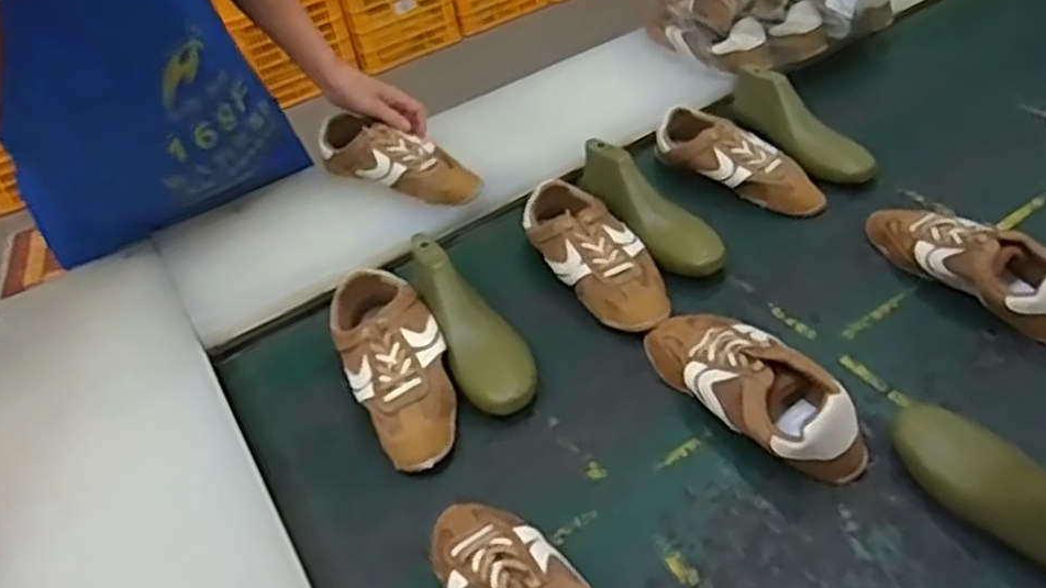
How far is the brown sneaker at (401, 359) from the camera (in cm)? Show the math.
Opposite edges: (362, 269), (433, 468)
Actual size parallel to the image plane ≈ 21.6 cm
Apparent size = √((433 - 362)² + (468 - 269)²) = 211 px
Focal length ≈ 840 px
Depth = focal length · actual size / apparent size = 840 · 21.6 / 211 = 86.0 cm
